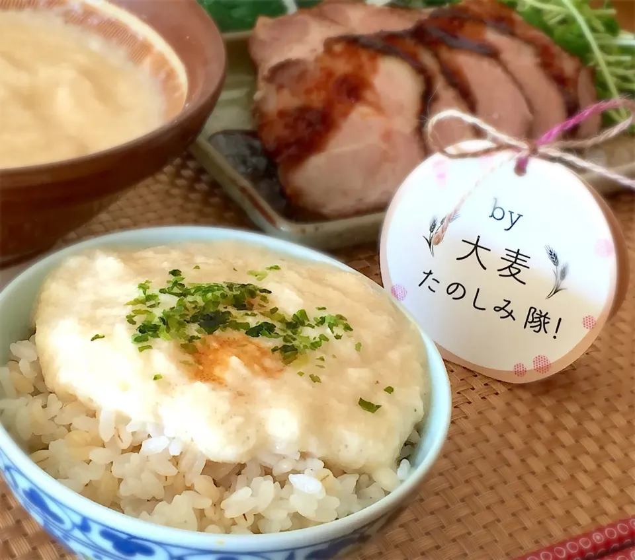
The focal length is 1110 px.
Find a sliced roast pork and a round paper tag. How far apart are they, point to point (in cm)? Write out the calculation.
Sliced roast pork: pixel (342, 126), depth: about 32.4 cm
Round paper tag: pixel (501, 261), depth: about 28.2 cm
Offset across the image: about 5.6 cm
Depth offset = 32.4 - 28.2 = 4.2 cm
Distance = sqrt(offset across the image^2 + depth offset^2) = sqrt(5.6^2 + 4.2^2) = 7.0 cm
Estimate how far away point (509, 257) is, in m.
0.281
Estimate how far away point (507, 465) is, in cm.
27.2
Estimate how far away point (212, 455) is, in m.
0.218
